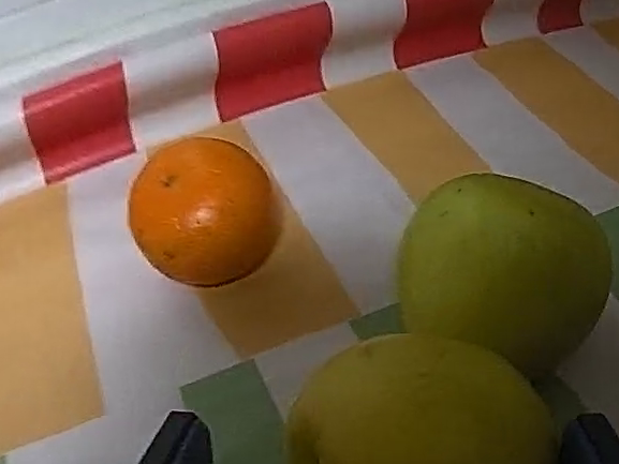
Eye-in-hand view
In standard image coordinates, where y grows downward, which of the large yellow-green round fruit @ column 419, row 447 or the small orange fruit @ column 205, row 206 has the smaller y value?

The small orange fruit

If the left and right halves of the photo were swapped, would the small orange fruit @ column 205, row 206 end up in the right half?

Yes

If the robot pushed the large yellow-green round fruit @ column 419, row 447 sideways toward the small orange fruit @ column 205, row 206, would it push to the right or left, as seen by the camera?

Left

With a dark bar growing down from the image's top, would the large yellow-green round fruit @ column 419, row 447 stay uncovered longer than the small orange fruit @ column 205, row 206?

Yes

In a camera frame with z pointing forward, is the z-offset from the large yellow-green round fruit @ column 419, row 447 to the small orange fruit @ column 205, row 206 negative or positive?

Positive

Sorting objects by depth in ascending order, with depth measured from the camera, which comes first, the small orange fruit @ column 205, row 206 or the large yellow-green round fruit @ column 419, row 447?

The large yellow-green round fruit

